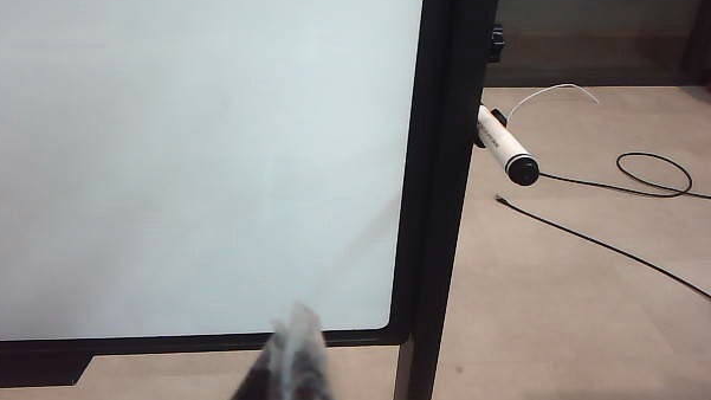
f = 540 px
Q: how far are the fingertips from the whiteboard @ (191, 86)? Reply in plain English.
0.227 m from the fingertips.
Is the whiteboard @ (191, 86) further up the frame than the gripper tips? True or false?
True.
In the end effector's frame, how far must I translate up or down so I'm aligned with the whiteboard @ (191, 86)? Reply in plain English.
Move 0.054 m down.
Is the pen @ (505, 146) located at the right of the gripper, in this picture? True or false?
True
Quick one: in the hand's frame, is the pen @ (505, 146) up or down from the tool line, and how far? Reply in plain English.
It's 0.070 m down in the gripper's frame.
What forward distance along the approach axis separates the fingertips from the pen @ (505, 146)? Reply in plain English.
About 0.174 m.
